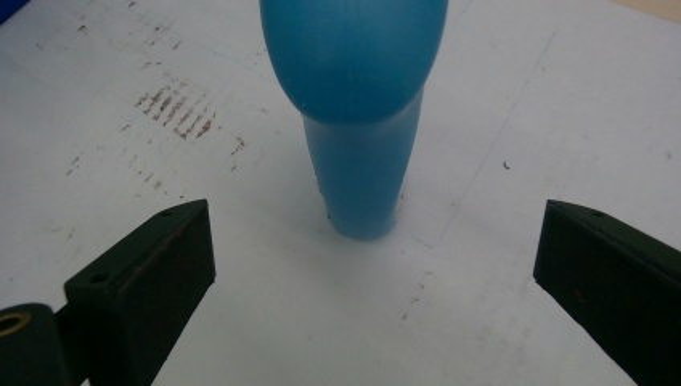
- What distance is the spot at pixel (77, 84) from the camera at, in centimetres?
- approx. 30.2 centimetres
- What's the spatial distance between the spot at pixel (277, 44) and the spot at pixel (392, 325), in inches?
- approx. 6.7 inches
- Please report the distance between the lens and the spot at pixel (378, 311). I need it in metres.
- approx. 0.210 metres
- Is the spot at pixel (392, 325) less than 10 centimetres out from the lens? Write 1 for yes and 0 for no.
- 0
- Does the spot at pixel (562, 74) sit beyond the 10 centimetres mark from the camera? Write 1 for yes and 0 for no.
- 1
